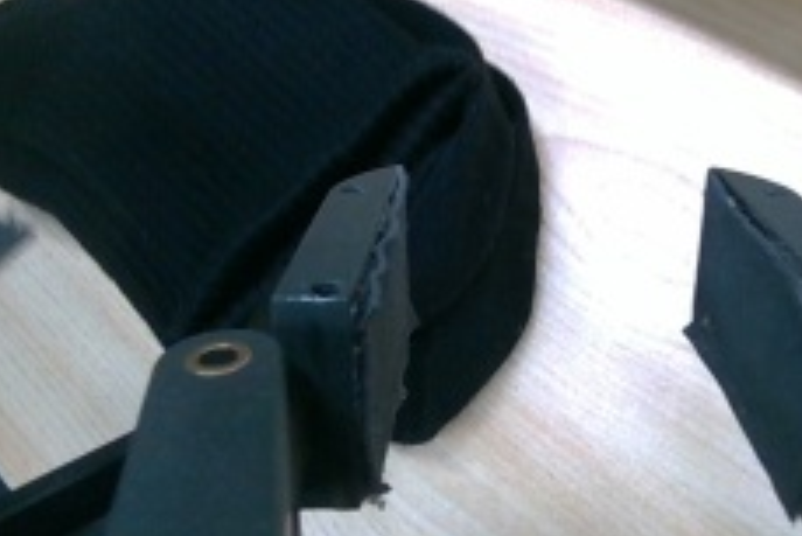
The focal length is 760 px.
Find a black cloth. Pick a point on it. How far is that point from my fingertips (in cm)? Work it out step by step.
Where the fingertips would meet: at (548, 236), depth ≈ 11.2 cm
Black cloth: at (183, 85), depth ≈ 17.1 cm
Forward = object depth - fingertip depth = 17.1 - 11.2 = 5.9 cm
Right of the fingertips ≈ -7.7 cm
Down from the fingertips ≈ -3.0 cm
Distance = √(forward² + right² + down²) = √(5.9² + (-7.7)² + (-3.0)²) = 10.2 cm
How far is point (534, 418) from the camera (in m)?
0.149
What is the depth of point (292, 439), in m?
0.063
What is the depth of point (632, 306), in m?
0.153
